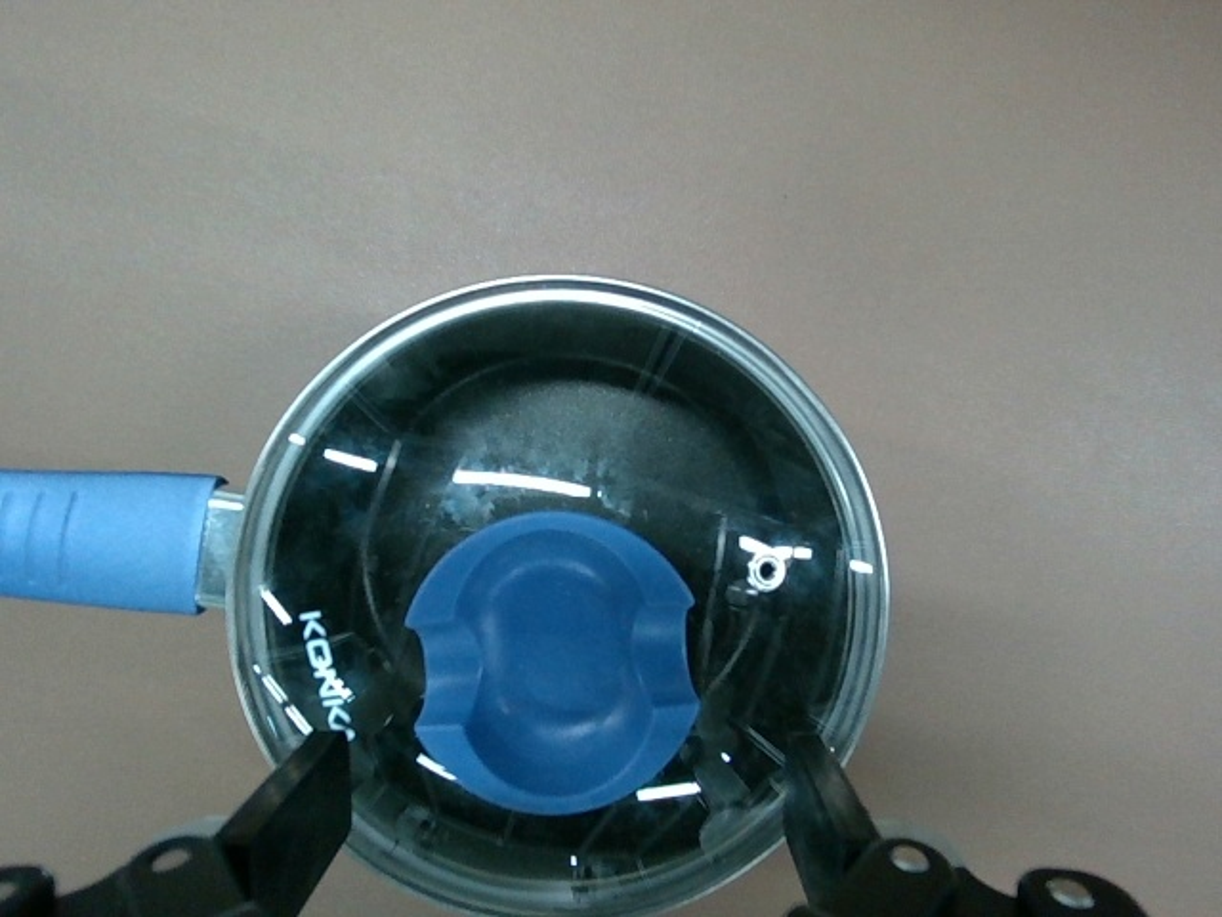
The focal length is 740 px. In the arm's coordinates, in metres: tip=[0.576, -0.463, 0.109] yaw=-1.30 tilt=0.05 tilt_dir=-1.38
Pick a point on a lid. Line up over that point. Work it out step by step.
Lid: at (537, 430)
Where the gripper would land: (570, 746)
Offset right in the image ≈ -0.009 m
Offset up in the image ≈ 0.068 m
Image right, in the arm's axes = (cos(yaw), sin(yaw)) = (cos(-1.30), sin(-1.30)) = (0.267, -0.964)
Image up, in the arm's axes = (-sin(yaw), cos(yaw)) = (0.964, 0.267)
Move = offset right × image right + offset up × image up = -0.009 × (0.267, -0.964) + 0.068 × (0.964, 0.267) = (0.063, 0.027) m
Goal = tip + move = (0.576, -0.463) + (0.063, 0.027) = (0.639, -0.436) m
Distance to move = √(0.063² + 0.027²) = 0.069 m
Lined up before the move (within 0.02 m)? 0.069 ≥ 0.02, so no
